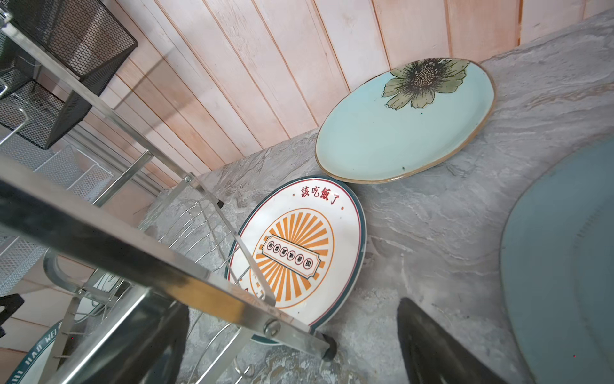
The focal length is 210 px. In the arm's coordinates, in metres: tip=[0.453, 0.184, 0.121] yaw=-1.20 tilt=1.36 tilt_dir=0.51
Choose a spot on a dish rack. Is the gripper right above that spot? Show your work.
Dish rack: pixel (199, 287)
Going straight down, the gripper lands at: (370, 363)
Offset right in the picture ~ -0.027 m
Offset up in the picture ~ 0.005 m
Picture right, in the arm's axes = (cos(yaw), sin(yaw)) = (cos(-1.20), sin(-1.20)) = (0.362, -0.932)
Picture up, in the arm's axes = (-sin(yaw), cos(yaw)) = (0.932, 0.362)
Move = offset right * picture right + offset up * picture up = -0.027 * (0.362, -0.932) + 0.005 * (0.932, 0.362) = (-0.005, 0.027) m
New position = tip + move = (0.453, 0.184) + (-0.005, 0.027) = (0.448, 0.211) m
Distance to move = sqrt((-0.005)**2 + 0.027**2) = 0.027 m
Lined up (within 0.02 m)? 0.027 >= 0.02, so no
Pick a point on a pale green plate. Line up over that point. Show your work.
Pale green plate: pixel (391, 132)
Going straight down, the gripper lands at: (370, 363)
Offset right in the picture ~ 0.093 m
Offset up in the picture ~ 0.215 m
Picture right, in the arm's axes = (cos(yaw), sin(yaw)) = (cos(-1.20), sin(-1.20)) = (0.362, -0.932)
Picture up, in the arm's axes = (-sin(yaw), cos(yaw)) = (0.932, 0.362)
Move = offset right * picture right + offset up * picture up = 0.093 * (0.362, -0.932) + 0.215 * (0.932, 0.362) = (0.234, -0.009) m
New position = tip + move = (0.453, 0.184) + (0.234, -0.009) = (0.687, 0.175) m
Distance to move = sqrt(0.234**2 + (-0.009)**2) = 0.234 m
Lined up before moving (within 0.02 m)? 0.234 >= 0.02, so no
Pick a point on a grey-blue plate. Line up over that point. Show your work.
Grey-blue plate: pixel (540, 282)
Going straight down, the gripper lands at: (370, 363)
Offset right in the picture ~ 0.109 m
Offset up in the picture ~ 0.019 m
Picture right, in the arm's axes = (cos(yaw), sin(yaw)) = (cos(-1.20), sin(-1.20)) = (0.362, -0.932)
Picture up, in the arm's axes = (-sin(yaw), cos(yaw)) = (0.932, 0.362)
Move = offset right * picture right + offset up * picture up = 0.109 * (0.362, -0.932) + 0.019 * (0.932, 0.362) = (0.057, -0.095) m
New position = tip + move = (0.453, 0.184) + (0.057, -0.095) = (0.510, 0.089) m
Distance to move = sqrt(0.057**2 + (-0.095)**2) = 0.111 m
Lined up before moving (within 0.02 m)? 0.111 >= 0.02, so no
